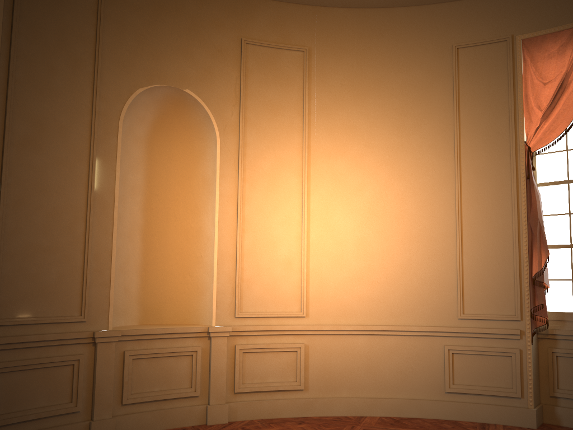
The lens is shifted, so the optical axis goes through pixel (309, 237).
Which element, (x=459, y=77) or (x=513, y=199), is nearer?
(x=513, y=199)

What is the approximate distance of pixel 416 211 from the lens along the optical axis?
5.08 metres

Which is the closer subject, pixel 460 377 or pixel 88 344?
pixel 88 344

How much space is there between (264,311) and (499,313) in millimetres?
2267

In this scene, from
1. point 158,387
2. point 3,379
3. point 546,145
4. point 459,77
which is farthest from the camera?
point 459,77

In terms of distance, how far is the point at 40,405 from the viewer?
378cm

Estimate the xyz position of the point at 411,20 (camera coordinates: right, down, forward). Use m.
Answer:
(1.08, -2.31, 5.29)

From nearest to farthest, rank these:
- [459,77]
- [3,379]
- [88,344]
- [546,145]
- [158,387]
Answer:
[3,379] < [88,344] < [158,387] < [546,145] < [459,77]

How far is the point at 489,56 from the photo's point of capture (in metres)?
5.03

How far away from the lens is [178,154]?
5.09m

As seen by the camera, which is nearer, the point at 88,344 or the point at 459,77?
the point at 88,344

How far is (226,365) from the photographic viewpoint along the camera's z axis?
4722 mm

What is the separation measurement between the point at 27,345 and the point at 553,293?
15.1ft

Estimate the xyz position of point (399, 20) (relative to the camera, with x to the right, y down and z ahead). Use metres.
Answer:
(0.97, -2.32, 5.31)

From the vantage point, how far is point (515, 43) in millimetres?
4939

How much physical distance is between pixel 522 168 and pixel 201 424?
387cm

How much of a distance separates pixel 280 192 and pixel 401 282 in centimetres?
153

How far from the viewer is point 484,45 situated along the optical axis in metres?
5.06

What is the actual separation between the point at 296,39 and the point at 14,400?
418cm

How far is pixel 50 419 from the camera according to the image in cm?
383

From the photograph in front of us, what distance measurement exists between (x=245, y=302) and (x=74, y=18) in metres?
2.89

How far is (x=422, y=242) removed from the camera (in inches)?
199

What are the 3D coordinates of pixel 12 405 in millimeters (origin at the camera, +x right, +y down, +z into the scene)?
(-2171, 1222, 3629)
